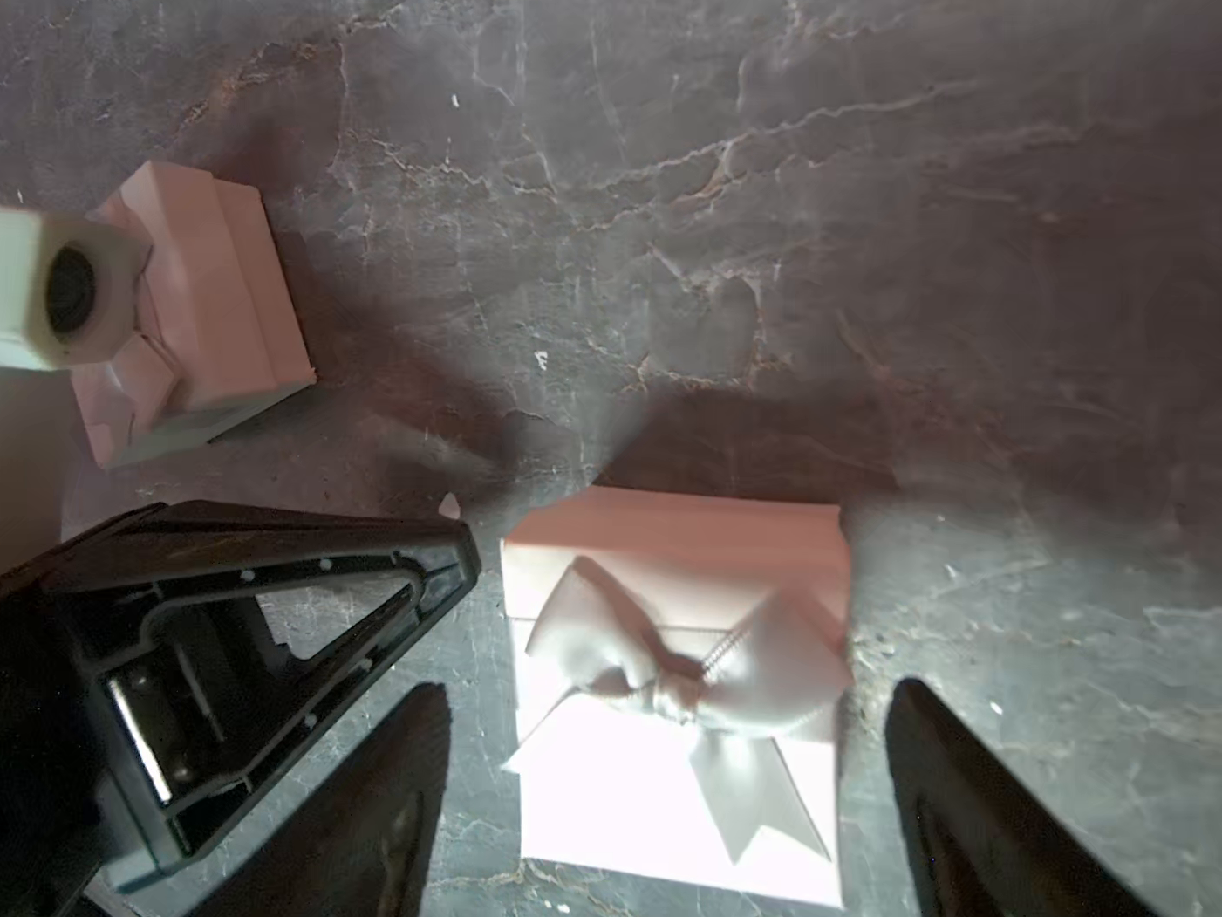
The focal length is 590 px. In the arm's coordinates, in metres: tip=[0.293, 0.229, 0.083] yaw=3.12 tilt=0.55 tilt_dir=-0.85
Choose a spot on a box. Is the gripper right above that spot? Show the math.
Box: at (700, 557)
Spot straight below the gripper: (709, 650)
Offset right in the picture ~ -0.004 m
Offset up in the picture ~ 0.016 m
Picture right, in the arm's axes = (cos(yaw), sin(yaw)) = (cos(3.12), sin(3.12)) = (-1.000, 0.022)
Picture up, in the arm's axes = (-sin(yaw), cos(yaw)) = (-0.022, -1.000)
Move = offset right * picture right + offset up * picture up = -0.004 * (-1.000, 0.022) + 0.016 * (-0.022, -1.000) = (0.004, -0.016) m
Goal = tip + move = (0.293, 0.229) + (0.004, -0.016) = (0.297, 0.213) m
Length of the move = sqrt(0.004**2 + (-0.016)**2) = 0.016 m
Lined up (within 0.02 m)? 0.016 < 0.02, so yes
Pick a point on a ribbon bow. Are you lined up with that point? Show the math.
Ribbon bow: at (770, 676)
Spot straight below the gripper: (709, 650)
Offset right in the picture ~ 0.012 m
Offset up in the picture ~ -0.003 m
Picture right, in the arm's axes = (cos(yaw), sin(yaw)) = (cos(3.12), sin(3.12)) = (-1.000, 0.022)
Picture up, in the arm's axes = (-sin(yaw), cos(yaw)) = (-0.022, -1.000)
Move = offset right * picture right + offset up * picture up = 0.012 * (-1.000, 0.022) + (-0.003) * (-0.022, -1.000) = (-0.012, 0.003) m
Goal = tip + move = (0.293, 0.229) + (-0.012, 0.003) = (0.281, 0.232) m
Length of the move = sqrt((-0.012)**2 + 0.003**2) = 0.012 m
Lined up (within 0.02 m)? 0.012 < 0.02, so yes
